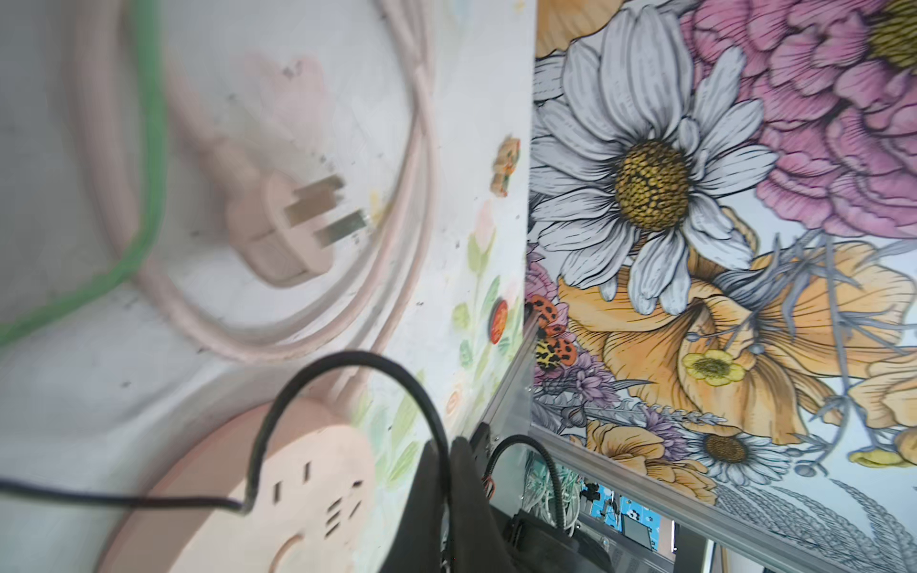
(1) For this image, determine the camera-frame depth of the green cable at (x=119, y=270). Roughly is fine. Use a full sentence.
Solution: The estimated depth of the green cable at (x=119, y=270) from the camera is 9 cm.
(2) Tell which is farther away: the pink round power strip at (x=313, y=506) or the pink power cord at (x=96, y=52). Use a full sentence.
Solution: Measured from the camera, the farther of the pink round power strip at (x=313, y=506) and the pink power cord at (x=96, y=52) is the pink round power strip.
